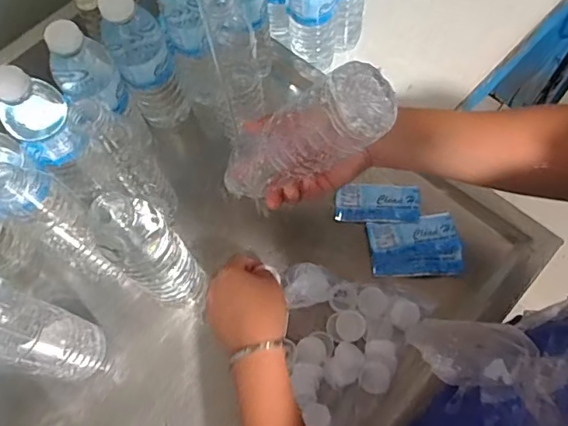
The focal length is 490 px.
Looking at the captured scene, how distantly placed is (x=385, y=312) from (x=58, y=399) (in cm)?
35.9

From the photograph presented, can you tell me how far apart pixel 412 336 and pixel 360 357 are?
0.672ft

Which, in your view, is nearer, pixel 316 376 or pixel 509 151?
pixel 509 151

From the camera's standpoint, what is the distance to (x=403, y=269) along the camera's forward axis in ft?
1.805

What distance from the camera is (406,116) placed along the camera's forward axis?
43.4cm

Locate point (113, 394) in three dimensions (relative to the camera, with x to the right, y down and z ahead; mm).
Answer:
(-183, 195, 526)

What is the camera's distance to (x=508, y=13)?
0.794 metres

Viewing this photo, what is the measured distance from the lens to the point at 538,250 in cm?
54.6

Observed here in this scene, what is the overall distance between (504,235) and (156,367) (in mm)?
421

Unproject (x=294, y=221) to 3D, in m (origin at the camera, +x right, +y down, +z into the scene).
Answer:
(0.012, 0.010, 0.580)

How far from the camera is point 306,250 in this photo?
1.876 feet

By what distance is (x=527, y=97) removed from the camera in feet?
5.217

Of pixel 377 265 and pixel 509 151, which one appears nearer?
pixel 509 151

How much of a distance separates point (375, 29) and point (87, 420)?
0.655m

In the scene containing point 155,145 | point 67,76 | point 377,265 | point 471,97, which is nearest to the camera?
point 67,76

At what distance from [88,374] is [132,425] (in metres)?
0.073

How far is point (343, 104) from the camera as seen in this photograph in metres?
0.338

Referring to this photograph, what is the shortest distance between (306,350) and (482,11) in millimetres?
630

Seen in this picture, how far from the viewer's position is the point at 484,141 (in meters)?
0.421

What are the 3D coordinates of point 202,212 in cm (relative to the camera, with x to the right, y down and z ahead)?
(-9.7, 0.0, 57.9)

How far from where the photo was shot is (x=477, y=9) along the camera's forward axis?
0.796 m

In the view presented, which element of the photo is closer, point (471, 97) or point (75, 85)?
point (75, 85)

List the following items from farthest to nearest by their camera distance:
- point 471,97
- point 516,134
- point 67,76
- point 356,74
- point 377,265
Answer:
point 471,97
point 377,265
point 67,76
point 516,134
point 356,74
